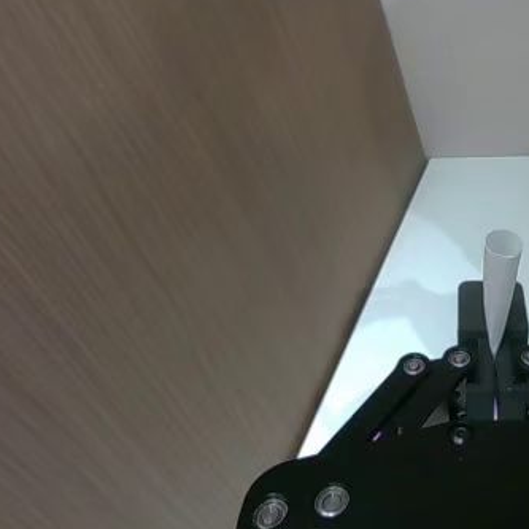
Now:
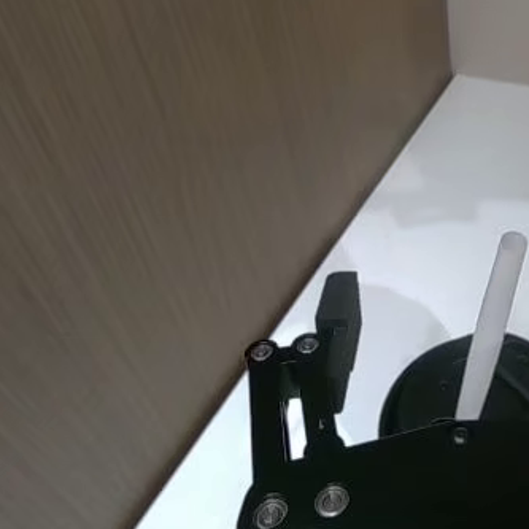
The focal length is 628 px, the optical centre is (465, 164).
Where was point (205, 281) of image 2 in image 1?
[233, 418]
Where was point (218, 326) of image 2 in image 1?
[251, 451]
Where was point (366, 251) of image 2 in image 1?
[371, 348]
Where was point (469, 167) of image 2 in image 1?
[452, 248]
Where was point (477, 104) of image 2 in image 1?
[452, 182]
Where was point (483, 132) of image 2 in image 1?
[461, 210]
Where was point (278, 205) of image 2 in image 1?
[285, 331]
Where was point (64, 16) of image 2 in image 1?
[82, 253]
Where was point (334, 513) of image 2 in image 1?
on the gripper
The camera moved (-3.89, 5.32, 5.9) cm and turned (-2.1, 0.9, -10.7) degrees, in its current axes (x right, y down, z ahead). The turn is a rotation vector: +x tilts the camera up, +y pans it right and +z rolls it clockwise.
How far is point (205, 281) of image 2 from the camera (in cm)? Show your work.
Same point in image 1: (233, 418)
Lens distortion: small
Without the rotation = (233, 418) rotated by (2.1, -0.9, 10.7) degrees = (184, 345)
Disparity in y = 345 - 281 = 64 px
Pixels from centre = 345 - 164 = 181 px
Depth = (focal length * move down - pixels from centre * move ahead) / disparity = (628 * 5.32 - 181 * 5.9) / 64 = (3340.96 - 1067.9) / 64 = 2273.06 / 64 = 35.5 cm
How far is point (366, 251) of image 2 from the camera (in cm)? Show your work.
Same point in image 1: (371, 348)
Lens distortion: small
Without the rotation = (371, 348) rotated by (2.1, -0.9, 10.7) degrees = (332, 303)
Disparity in y = 303 - 251 = 52 px
Pixels from centre = 303 - 164 = 139 px
Depth = (focal length * move down - pixels from centre * move ahead) / disparity = (628 * 5.32 - 139 * 5.9) / 52 = (3340.96 - 820.1) / 52 = 2520.86 / 52 = 48.5 cm
